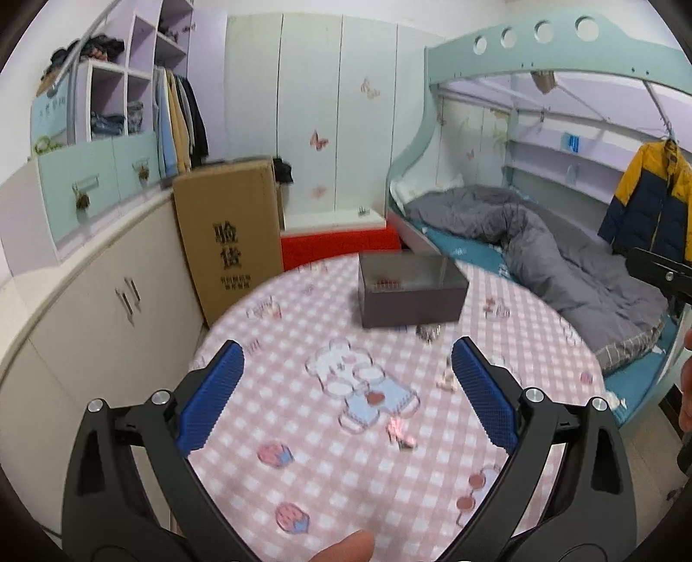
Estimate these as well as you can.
The camera is separated from the round pink checked table at column 328, row 475 by 18 cm.
The camera sees the point at column 362, row 355 at a depth of 31 cm.
From where the picture was taken, the grey metal box at column 411, row 288 is about 32 cm away.
